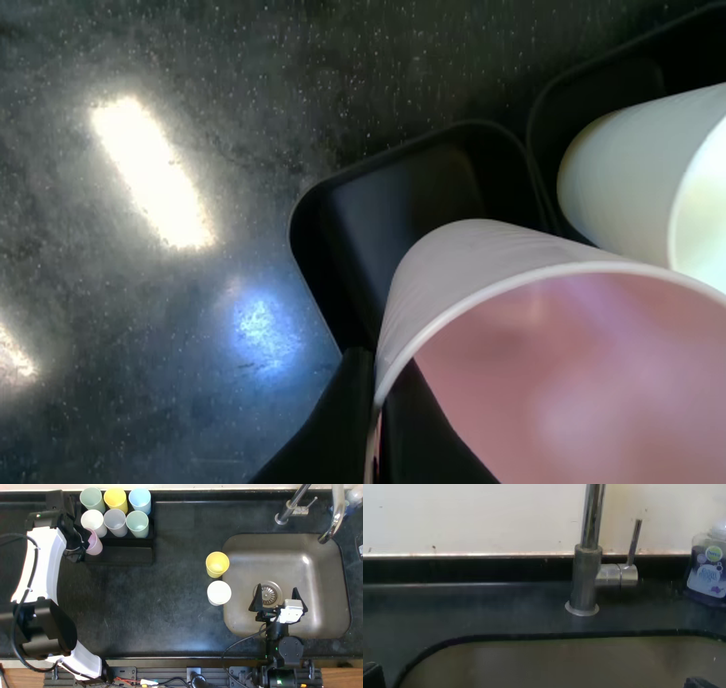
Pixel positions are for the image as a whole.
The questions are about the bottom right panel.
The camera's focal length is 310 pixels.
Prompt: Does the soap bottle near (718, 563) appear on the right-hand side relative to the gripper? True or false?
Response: True

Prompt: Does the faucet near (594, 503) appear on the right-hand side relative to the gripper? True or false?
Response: True

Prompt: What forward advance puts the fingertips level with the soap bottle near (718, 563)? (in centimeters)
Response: 31 centimeters

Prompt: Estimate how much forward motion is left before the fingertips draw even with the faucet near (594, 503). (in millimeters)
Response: 292 millimeters

